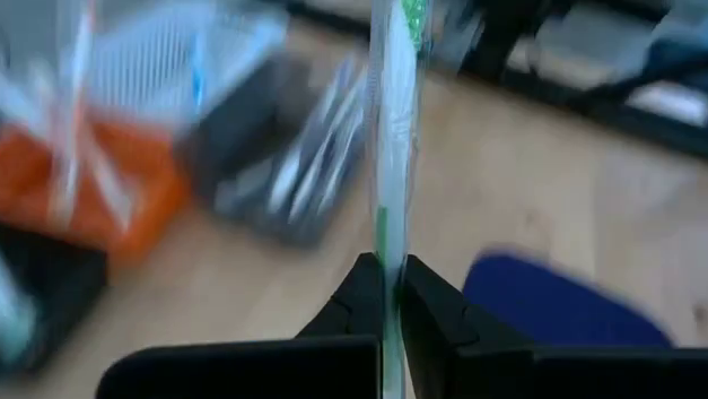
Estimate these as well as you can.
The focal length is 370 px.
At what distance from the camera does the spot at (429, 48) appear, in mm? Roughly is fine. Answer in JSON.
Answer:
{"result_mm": 549}
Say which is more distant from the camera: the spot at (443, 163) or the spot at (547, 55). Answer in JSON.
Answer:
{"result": "spot at (547, 55)"}
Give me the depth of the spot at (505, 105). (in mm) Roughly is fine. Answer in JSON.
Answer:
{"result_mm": 513}
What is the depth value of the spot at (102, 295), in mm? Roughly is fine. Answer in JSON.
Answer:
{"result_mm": 287}
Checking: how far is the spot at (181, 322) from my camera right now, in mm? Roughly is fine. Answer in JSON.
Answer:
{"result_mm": 284}
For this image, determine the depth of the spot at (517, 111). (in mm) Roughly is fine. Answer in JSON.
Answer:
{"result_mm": 509}
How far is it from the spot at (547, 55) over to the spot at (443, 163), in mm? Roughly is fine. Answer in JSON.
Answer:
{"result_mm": 354}
